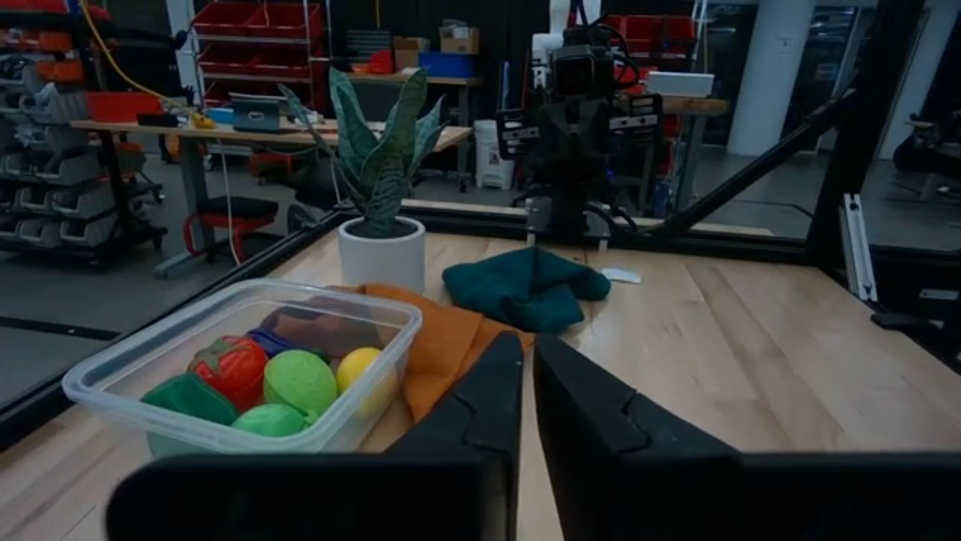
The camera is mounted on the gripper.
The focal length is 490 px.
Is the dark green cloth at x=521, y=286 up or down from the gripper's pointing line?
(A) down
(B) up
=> (A) down
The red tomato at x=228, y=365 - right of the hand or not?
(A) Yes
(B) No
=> (B) No
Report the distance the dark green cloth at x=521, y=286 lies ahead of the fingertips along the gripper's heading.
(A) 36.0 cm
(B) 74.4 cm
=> (A) 36.0 cm
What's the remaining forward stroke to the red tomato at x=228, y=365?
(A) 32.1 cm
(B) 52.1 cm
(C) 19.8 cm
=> (C) 19.8 cm
